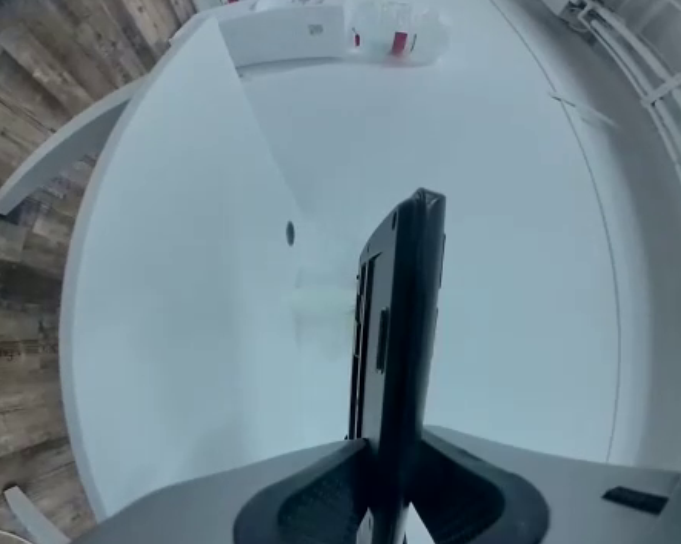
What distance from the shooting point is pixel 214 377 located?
295 mm

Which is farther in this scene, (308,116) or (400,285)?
(308,116)

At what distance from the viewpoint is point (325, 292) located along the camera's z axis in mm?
739

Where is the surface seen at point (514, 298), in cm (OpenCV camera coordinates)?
(63.1, 8.0, 69.6)

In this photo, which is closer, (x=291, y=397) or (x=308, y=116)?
(x=291, y=397)

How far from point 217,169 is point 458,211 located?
2.513 feet

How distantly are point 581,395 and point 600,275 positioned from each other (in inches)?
23.00

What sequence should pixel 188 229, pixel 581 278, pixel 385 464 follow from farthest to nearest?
pixel 581 278 > pixel 188 229 > pixel 385 464

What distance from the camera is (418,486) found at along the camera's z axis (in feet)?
0.219

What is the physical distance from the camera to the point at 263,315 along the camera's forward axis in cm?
49.0

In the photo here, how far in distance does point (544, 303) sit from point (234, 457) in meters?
1.063

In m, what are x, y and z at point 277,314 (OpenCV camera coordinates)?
(-0.157, 0.101, 0.569)

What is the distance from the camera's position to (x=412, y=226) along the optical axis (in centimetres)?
7.8

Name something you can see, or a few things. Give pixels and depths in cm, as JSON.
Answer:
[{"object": "keyboard", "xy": [401, 337], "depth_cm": 7.5}]

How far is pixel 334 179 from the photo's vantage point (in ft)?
2.762

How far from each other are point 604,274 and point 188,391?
1.506 m

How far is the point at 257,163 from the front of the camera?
1.486 ft

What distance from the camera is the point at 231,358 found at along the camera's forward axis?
347 millimetres
